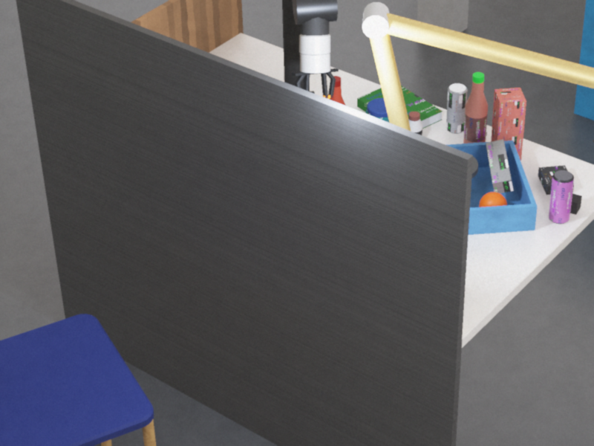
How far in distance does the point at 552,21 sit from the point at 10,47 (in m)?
2.171

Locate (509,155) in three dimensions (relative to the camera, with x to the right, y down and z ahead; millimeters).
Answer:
(563, -178, 3819)

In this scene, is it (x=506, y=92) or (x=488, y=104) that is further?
(x=488, y=104)

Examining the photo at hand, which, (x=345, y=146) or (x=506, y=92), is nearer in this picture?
(x=345, y=146)

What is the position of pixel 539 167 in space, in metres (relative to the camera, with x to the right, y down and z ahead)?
(0.639, -0.146, 3.799)

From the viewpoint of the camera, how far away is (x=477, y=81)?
3.789m

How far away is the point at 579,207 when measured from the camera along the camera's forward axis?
12.098 feet

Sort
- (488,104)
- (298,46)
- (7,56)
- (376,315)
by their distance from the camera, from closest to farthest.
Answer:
(376,315) → (298,46) → (488,104) → (7,56)

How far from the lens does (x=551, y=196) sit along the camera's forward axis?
3.617m

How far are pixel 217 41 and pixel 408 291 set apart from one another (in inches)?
55.60

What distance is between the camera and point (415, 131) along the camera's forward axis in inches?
152.92

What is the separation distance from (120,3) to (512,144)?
8.724 feet

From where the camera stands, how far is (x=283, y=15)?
143.38 inches

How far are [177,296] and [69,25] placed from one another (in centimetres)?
78.8

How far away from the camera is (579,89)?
16.975 ft

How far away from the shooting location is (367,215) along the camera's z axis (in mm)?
3243

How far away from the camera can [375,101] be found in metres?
3.860
